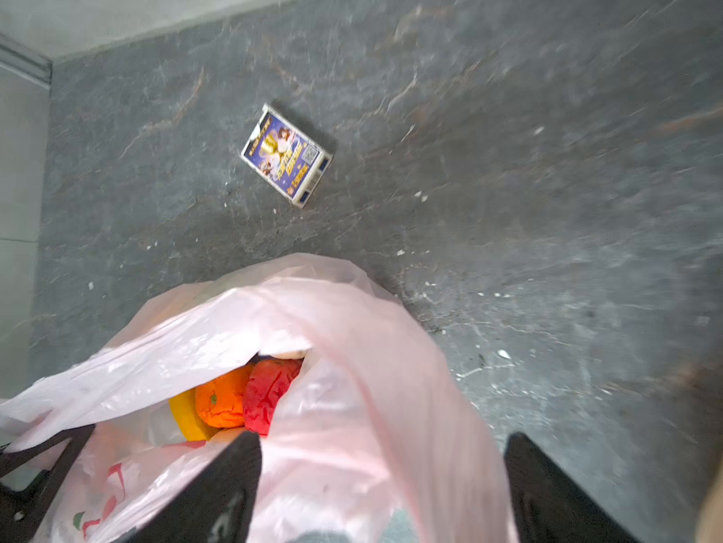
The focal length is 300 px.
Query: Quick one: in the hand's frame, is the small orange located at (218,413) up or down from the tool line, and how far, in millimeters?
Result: Move the gripper 166 mm down.
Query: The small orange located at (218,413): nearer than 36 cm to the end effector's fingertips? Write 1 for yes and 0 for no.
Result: 1
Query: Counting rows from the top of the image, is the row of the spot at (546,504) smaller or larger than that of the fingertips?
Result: The row number is larger for the spot at (546,504).
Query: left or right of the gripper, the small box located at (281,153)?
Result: Left, I think.
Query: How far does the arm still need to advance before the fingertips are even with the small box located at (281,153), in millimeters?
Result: Estimated 274 mm.
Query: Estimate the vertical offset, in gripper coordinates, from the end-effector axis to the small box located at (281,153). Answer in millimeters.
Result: Shift 48 mm up.
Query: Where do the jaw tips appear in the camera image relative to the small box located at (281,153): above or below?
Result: In the camera image, the jaw tips are below the small box located at (281,153).
